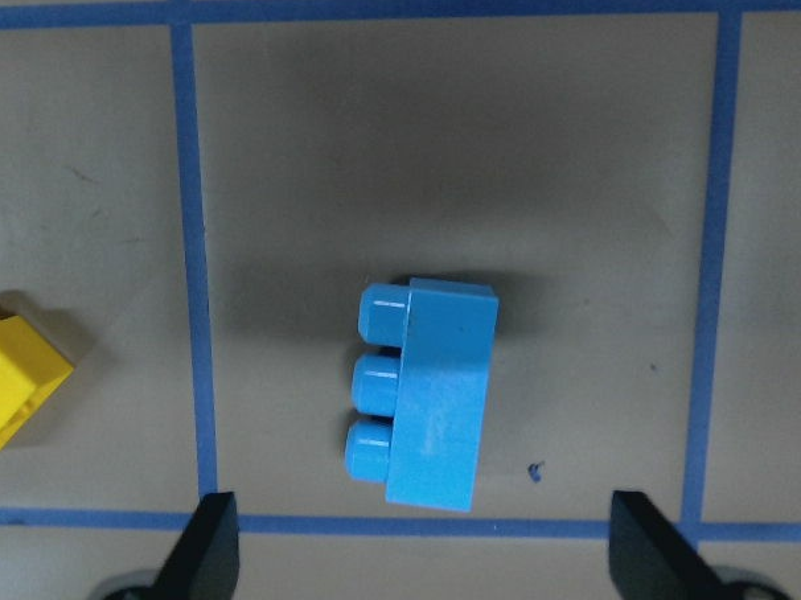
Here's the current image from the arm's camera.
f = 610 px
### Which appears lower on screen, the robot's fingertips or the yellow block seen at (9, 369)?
The robot's fingertips are lower in the shot.

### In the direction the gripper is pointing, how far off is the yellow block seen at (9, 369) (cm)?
10.5 centimeters or so.

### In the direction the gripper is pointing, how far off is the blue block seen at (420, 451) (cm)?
10.0 centimeters or so.

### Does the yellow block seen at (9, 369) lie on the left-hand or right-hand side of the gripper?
From what I can see, left.

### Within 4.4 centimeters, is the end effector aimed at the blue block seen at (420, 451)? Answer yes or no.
Yes.

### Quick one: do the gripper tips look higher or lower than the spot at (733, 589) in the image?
The gripper tips are higher in the image.

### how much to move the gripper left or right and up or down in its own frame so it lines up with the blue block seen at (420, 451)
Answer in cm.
It's 0.4 centimeters right and 2.5 centimeters down.

